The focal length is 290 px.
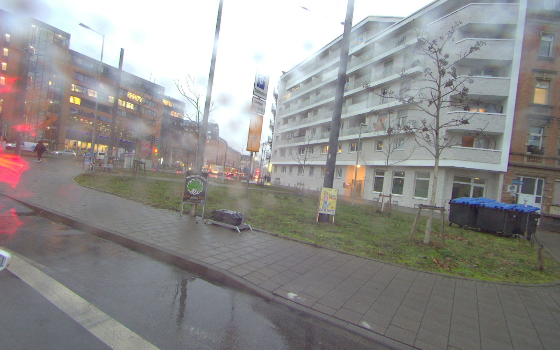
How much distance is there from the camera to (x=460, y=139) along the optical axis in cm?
2433

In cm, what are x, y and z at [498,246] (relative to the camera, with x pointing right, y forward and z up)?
(719, 952, -204)

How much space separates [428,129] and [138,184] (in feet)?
47.0

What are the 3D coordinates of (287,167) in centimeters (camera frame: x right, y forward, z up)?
(116, 5327, 279)

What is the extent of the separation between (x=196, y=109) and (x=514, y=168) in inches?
966

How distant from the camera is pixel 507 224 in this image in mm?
12595

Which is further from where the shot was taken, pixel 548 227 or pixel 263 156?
pixel 548 227

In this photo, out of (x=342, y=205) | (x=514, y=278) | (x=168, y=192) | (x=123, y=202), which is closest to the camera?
(x=514, y=278)

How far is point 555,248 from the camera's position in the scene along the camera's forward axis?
445 inches

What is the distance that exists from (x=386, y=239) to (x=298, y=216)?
3523 millimetres

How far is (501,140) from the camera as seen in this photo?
23.0 metres

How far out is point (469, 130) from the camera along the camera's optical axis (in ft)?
22.0

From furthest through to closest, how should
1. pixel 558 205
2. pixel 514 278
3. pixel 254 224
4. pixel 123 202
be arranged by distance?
pixel 558 205 > pixel 123 202 > pixel 254 224 > pixel 514 278

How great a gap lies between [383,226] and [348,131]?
25.9 meters

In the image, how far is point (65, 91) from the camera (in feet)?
249

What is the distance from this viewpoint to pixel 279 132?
55658 mm

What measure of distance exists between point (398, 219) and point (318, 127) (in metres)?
30.9

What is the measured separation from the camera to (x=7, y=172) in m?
13.4

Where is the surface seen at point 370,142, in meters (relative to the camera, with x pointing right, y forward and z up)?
(10.06, 32.54, 4.39)

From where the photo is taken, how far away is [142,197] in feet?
34.5

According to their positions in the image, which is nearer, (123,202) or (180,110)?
(123,202)

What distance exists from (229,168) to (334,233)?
3.79 m

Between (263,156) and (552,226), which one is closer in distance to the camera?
(263,156)
